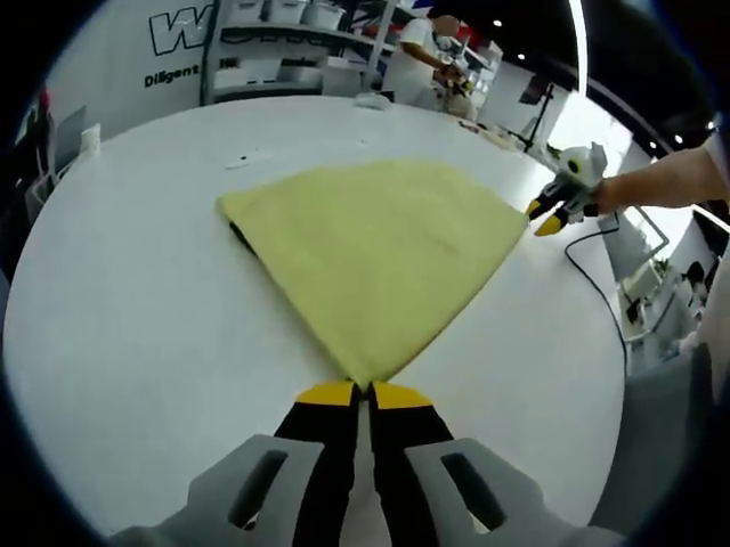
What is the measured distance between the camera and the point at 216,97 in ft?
3.828

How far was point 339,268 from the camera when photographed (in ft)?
0.560

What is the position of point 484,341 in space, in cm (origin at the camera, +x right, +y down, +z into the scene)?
(8.8, 5.3, 16.7)

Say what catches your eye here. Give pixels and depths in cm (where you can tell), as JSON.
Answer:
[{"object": "cable", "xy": [583, 271]}, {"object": "yellow garment", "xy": [376, 252], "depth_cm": 19.1}, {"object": "person", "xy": [422, 57]}, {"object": "round white table", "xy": [137, 331]}]

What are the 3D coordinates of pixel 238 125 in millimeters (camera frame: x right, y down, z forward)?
(-267, -301, 375)

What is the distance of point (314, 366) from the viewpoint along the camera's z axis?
12.8cm

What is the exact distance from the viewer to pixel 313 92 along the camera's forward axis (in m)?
1.668

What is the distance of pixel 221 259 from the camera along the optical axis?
0.525 feet

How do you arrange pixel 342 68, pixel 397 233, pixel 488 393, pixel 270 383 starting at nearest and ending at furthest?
pixel 270 383 < pixel 488 393 < pixel 397 233 < pixel 342 68

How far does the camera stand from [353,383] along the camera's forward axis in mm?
103

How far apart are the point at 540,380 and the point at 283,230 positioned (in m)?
0.249

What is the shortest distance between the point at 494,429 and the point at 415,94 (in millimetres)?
1617

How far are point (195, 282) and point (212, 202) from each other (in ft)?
0.344

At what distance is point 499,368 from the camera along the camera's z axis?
0.153 metres

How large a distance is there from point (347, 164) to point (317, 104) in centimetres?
51.9

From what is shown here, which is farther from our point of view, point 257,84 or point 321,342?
point 257,84

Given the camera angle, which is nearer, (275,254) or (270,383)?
(270,383)

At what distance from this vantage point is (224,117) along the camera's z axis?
1.363 feet
